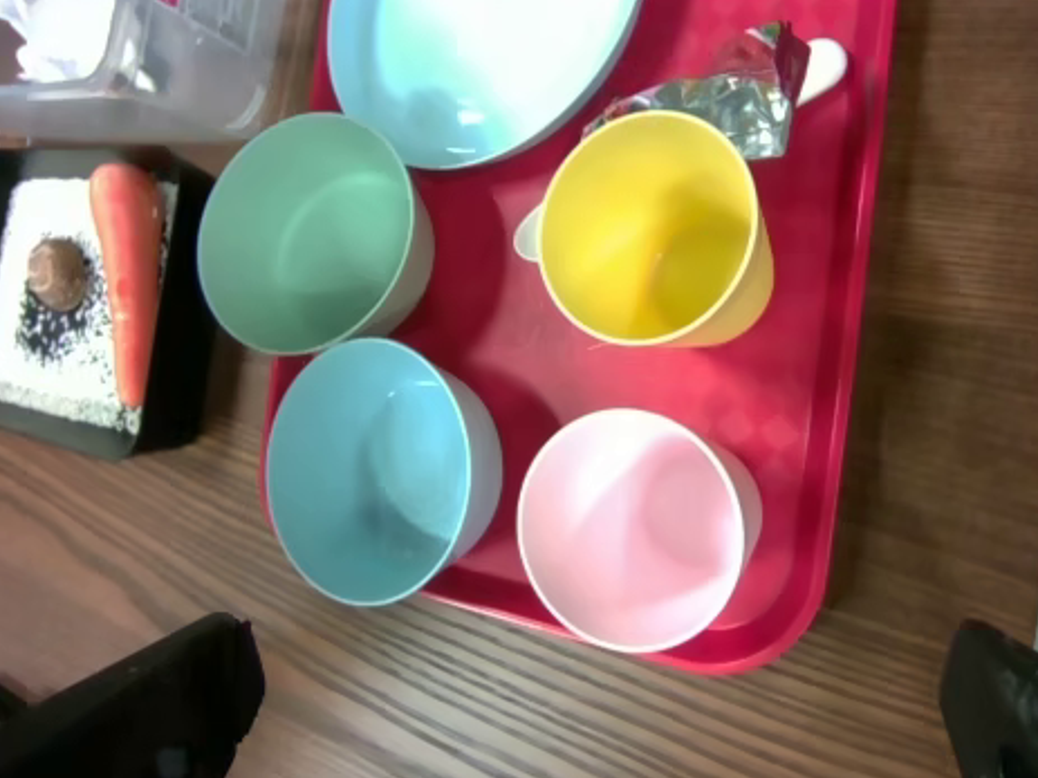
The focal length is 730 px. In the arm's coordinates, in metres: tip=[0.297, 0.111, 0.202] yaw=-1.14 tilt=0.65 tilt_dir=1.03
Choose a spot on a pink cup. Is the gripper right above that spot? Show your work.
Pink cup: pixel (637, 514)
Spot straight below the gripper: (802, 524)
Error right in the image: about -0.065 m
Error up in the image: about 0.001 m
Image right, in the arm's axes = (cos(yaw), sin(yaw)) = (cos(-1.14), sin(-1.14)) = (0.418, -0.909)
Image up, in the arm's axes = (-sin(yaw), cos(yaw)) = (0.909, 0.418)
Move = error right * image right + error up * image up = -0.065 * (0.418, -0.909) + 0.001 * (0.909, 0.418) = (-0.026, 0.060) m
Target = tip + move = (0.297, 0.111) + (-0.026, 0.060) = (0.271, 0.171) m
Length of the move = sqrt((-0.026)^2 + 0.060^2) = 0.065 m
Lined up (within 0.02 m)? 0.065 >= 0.02, so no
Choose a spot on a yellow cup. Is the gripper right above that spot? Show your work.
Yellow cup: pixel (649, 241)
Spot straight below the gripper: (802, 524)
Error right in the image: about -0.056 m
Error up in the image: about 0.113 m
Image right, in the arm's axes = (cos(yaw), sin(yaw)) = (cos(-1.14), sin(-1.14)) = (0.418, -0.909)
Image up, in the arm's axes = (-sin(yaw), cos(yaw)) = (0.909, 0.418)
Move = error right * image right + error up * image up = -0.056 * (0.418, -0.909) + 0.113 * (0.909, 0.418) = (0.079, 0.098) m
Target = tip + move = (0.297, 0.111) + (0.079, 0.098) = (0.376, 0.209) m
Length of the move = sqrt(0.079^2 + 0.098^2) = 0.126 m
Lined up (within 0.02 m)? 0.126 >= 0.02, so no
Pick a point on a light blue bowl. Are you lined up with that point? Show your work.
Light blue bowl: pixel (469, 66)
Spot straight below the gripper: (802, 524)
Error right in the image: about -0.161 m
Error up in the image: about 0.224 m
Image right, in the arm's axes = (cos(yaw), sin(yaw)) = (cos(-1.14), sin(-1.14)) = (0.418, -0.909)
Image up, in the arm's axes = (-sin(yaw), cos(yaw)) = (0.909, 0.418)
Move = error right * image right + error up * image up = -0.161 * (0.418, -0.909) + 0.224 * (0.909, 0.418) = (0.136, 0.240) m
Target = tip + move = (0.297, 0.111) + (0.136, 0.240) = (0.433, 0.351) m
Length of the move = sqrt(0.136^2 + 0.240^2) = 0.276 m
Lined up (within 0.02 m)? 0.276 >= 0.02, so no
